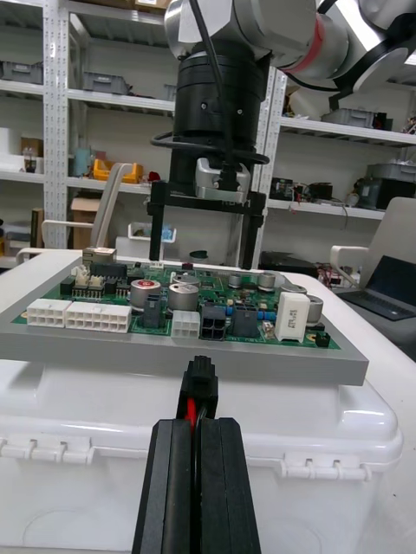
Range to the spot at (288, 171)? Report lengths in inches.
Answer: 113.4 inches
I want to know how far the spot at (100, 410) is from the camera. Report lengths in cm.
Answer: 18.1 centimeters
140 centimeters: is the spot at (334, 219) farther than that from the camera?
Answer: yes
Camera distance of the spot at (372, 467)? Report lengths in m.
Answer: 0.191 meters
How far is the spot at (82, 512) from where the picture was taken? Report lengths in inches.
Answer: 8.0 inches
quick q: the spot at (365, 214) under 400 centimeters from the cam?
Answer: yes
